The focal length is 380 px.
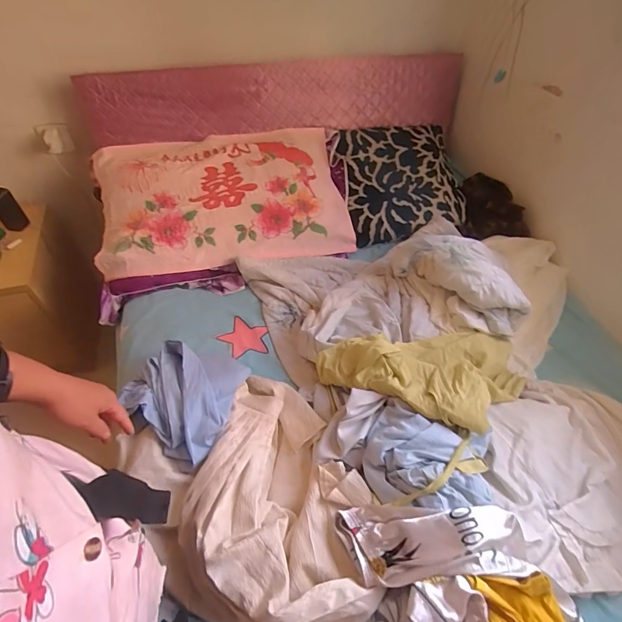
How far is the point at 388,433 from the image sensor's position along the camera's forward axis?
72.7 centimetres

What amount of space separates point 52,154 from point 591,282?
1.709m

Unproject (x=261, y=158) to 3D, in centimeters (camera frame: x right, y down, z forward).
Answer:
(-16.6, -51.0, 125.7)

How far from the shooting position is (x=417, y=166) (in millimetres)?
1288

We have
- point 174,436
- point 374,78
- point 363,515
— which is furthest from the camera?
point 374,78

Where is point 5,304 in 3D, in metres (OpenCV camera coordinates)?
(-0.911, -0.020, 1.122)

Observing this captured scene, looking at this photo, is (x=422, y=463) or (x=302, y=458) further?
(x=302, y=458)

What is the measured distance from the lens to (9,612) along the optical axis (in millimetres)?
173

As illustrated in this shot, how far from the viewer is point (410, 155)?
1.312 m

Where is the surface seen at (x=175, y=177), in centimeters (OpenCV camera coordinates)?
(-42.5, -42.1, 118.2)

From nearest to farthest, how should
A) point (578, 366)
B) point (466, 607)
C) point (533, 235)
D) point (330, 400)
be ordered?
point (466, 607)
point (330, 400)
point (578, 366)
point (533, 235)

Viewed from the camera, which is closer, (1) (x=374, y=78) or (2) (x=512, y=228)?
(2) (x=512, y=228)

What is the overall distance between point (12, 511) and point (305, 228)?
1049 mm

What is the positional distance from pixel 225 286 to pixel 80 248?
85.0 cm

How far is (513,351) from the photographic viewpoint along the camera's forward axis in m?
0.943

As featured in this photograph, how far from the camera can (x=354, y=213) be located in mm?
1226

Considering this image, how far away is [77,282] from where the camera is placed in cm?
162.2

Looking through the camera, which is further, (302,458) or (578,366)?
(578,366)

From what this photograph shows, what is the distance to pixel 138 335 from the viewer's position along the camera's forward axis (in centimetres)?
98.4

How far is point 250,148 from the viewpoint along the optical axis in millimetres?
1261

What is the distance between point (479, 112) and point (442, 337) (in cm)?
93.7

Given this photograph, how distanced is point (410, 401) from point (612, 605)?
468 mm

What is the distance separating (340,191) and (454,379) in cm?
75.1
